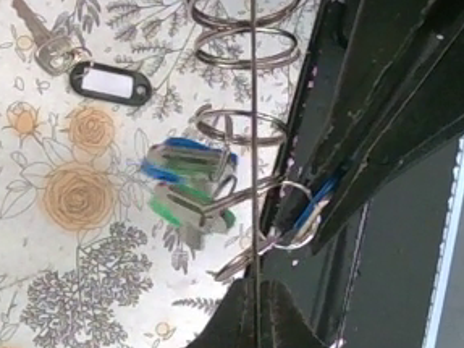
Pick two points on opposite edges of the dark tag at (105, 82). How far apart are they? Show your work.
Physical size ≈ 5.1 cm
Edge pixels: (68, 74), (151, 94)
Size in pixels = √((151 - 68)² + (94 - 74)²) = 85 px
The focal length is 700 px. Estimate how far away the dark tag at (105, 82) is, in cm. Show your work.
Depth = focal length · physical size / size in pixels = 700 · 5.1 / 85 = 42.0 cm
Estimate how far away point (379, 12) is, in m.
0.16
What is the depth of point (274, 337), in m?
0.11
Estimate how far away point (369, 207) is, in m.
0.46
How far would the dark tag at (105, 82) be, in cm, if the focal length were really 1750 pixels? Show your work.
Depth = focal length · physical size / size in pixels = 1750 · 5.1 / 85 = 105.0 cm
